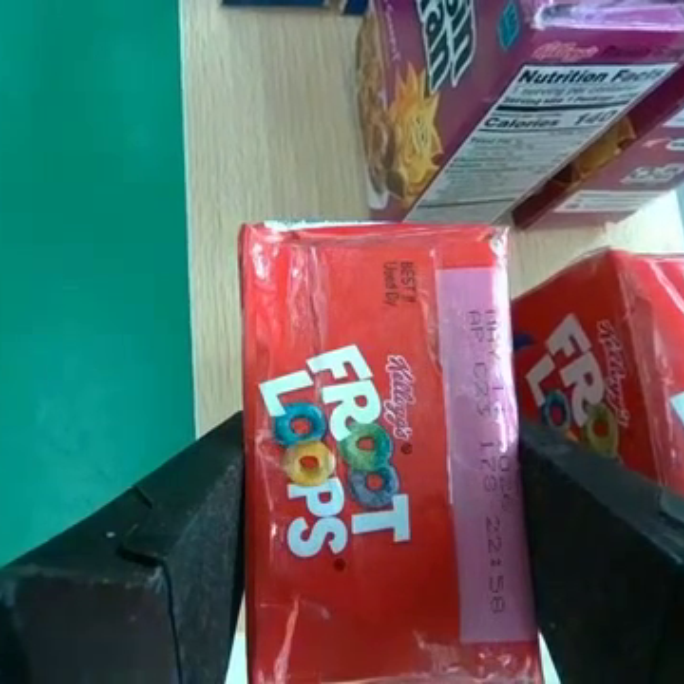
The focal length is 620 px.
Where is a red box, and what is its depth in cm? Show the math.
Position in the image: (388, 576)
Opposite edges: (248, 454), (516, 450)
Span in pixels = √((516 - 248)² + (454 - 450)²) = 268 px
Real span ≈ 4.0 cm
Depth = focal length × real span / span in pixels = 620 × 4.0 / 268 = 9.3 cm
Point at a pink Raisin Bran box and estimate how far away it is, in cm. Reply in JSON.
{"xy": [498, 78], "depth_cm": 12.7}
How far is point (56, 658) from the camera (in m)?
0.04
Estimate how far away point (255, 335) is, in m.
0.10
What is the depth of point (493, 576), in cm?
9.0
